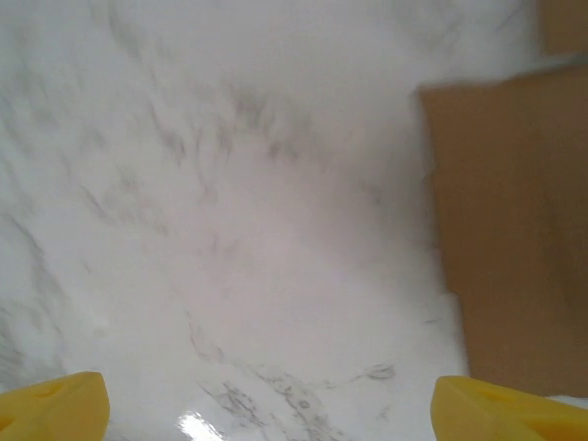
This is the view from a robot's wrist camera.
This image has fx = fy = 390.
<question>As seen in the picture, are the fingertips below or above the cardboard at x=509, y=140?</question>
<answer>below</answer>
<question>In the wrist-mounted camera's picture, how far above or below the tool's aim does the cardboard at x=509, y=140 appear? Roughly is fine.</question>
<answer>up: 0.04 metres</answer>
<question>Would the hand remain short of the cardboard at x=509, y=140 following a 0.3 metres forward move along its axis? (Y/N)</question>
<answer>N</answer>
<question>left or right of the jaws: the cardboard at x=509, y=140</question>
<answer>right</answer>
